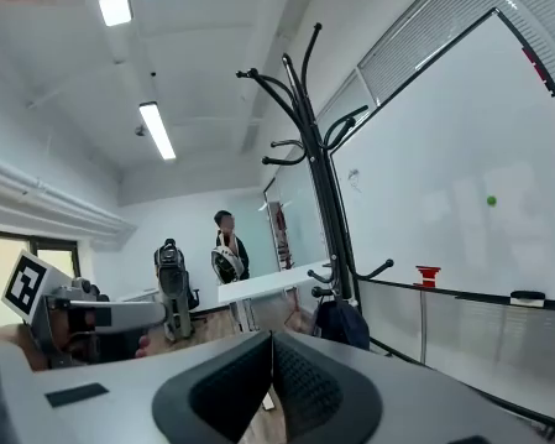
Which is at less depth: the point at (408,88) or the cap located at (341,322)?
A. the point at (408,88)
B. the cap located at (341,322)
B
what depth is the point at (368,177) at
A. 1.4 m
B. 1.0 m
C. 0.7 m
B
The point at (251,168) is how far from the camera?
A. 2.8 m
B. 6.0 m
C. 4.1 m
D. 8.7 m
C
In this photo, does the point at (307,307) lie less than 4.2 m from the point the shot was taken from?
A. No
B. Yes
B
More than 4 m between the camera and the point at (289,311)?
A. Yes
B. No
B
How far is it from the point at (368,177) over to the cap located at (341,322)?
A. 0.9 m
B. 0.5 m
A
